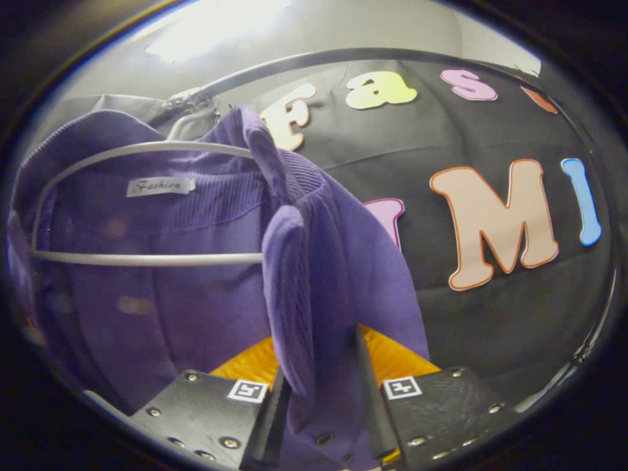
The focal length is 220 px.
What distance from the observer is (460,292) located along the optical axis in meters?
0.37

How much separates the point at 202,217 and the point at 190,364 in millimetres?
141

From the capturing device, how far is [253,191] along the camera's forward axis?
15.0 centimetres

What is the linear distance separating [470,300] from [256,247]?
0.47 m

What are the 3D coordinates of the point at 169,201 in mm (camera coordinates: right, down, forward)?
(-118, -32, 139)

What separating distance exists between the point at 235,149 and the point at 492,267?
516 mm

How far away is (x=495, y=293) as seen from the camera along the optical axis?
32.4 centimetres

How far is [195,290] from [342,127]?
596 millimetres

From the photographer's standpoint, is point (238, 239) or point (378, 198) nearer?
point (238, 239)

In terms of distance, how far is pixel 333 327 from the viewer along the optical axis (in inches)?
5.18

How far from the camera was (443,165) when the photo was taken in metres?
0.40

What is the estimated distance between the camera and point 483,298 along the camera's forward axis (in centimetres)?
33.8

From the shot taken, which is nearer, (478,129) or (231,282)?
(231,282)

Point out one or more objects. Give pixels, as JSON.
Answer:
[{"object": "white hanger", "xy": [131, 259]}]

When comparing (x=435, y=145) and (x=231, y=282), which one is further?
(x=435, y=145)

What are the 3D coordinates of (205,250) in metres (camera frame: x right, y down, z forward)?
(-0.081, 0.012, 0.141)

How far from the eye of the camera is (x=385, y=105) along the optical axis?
49.2cm

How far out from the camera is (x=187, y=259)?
4.66 inches
